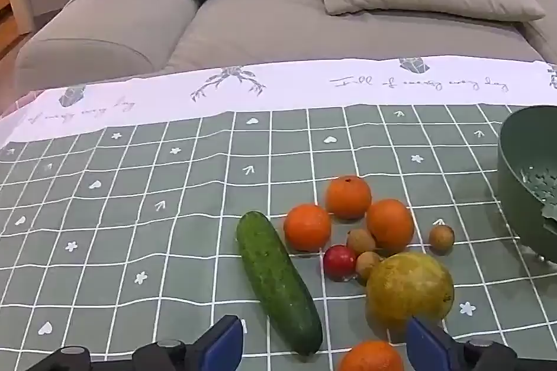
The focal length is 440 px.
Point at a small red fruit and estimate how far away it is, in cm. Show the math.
Pixel: (340, 261)
Opposite edges: (339, 244), (339, 281)
Apparent span = 281 - 244 = 37 px
Real span ≈ 3.1 cm
Depth = focal length · real span / apparent span = 440 · 3.1 / 37 = 36.9 cm
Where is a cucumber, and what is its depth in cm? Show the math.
Pixel: (279, 282)
Opposite edges: (255, 296), (299, 273)
Apparent span = √((299 - 255)² + (296 - 273)²) = 50 px
Real span ≈ 4.0 cm
Depth = focal length · real span / apparent span = 440 · 4.0 / 50 = 35.2 cm
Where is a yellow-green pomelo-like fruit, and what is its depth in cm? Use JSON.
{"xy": [409, 286], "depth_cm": 30.6}
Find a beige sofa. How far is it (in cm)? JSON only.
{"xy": [261, 19], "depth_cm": 81.1}
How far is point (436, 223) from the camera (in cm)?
42.7
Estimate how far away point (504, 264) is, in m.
0.39
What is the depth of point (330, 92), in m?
0.61
